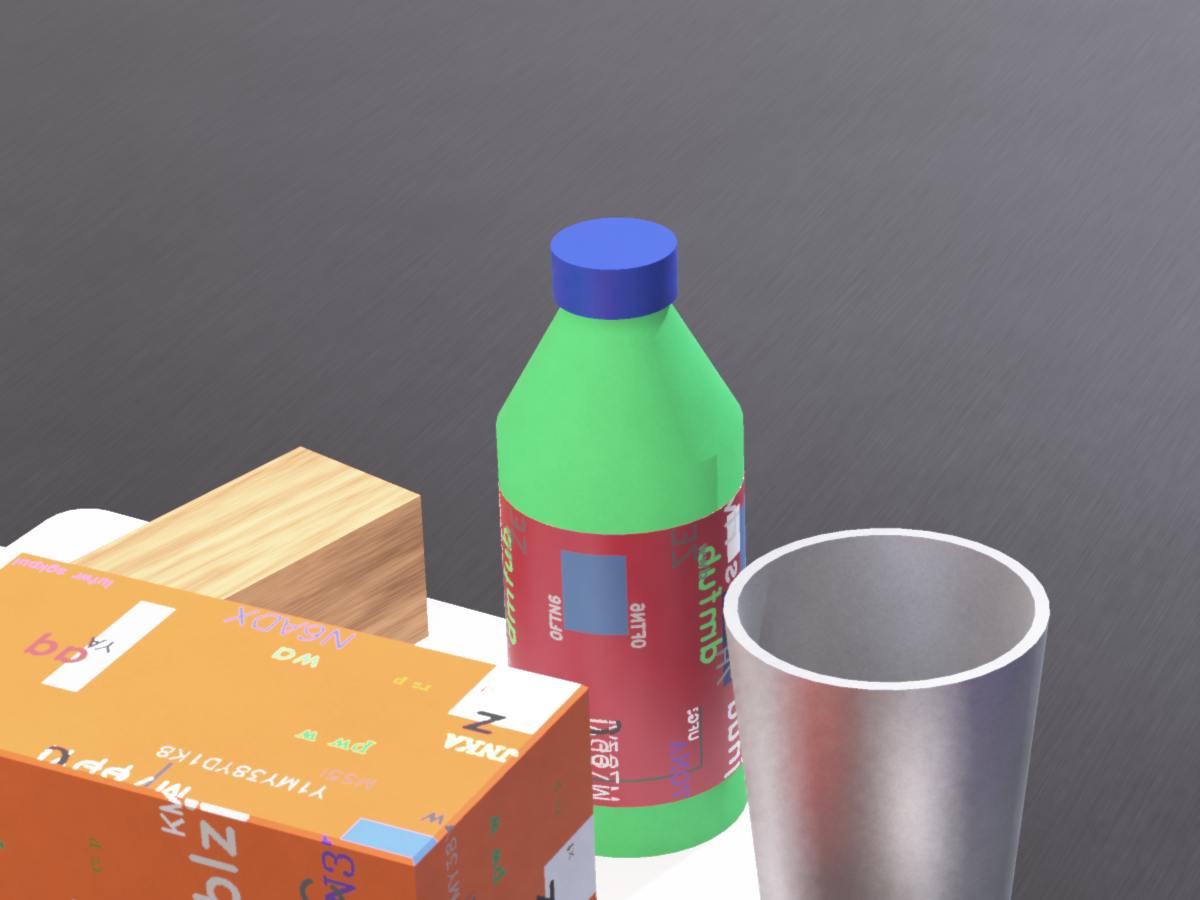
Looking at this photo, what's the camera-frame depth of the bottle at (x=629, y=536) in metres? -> Around 0.887 m
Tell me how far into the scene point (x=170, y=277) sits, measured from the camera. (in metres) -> Around 1.252 m
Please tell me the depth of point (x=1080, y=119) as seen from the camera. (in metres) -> Around 1.349 m
